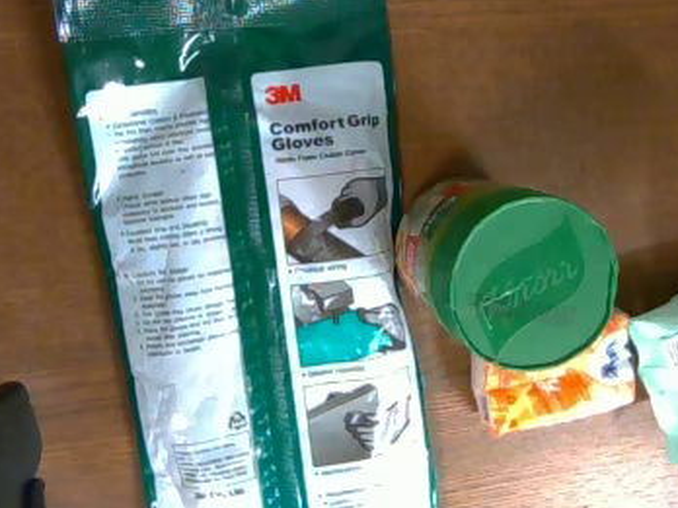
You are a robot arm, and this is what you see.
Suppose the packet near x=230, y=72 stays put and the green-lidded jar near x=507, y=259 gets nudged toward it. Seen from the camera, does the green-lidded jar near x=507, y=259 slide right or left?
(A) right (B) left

(B)

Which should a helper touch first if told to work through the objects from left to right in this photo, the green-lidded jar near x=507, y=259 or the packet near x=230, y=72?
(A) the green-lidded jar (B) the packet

(B)

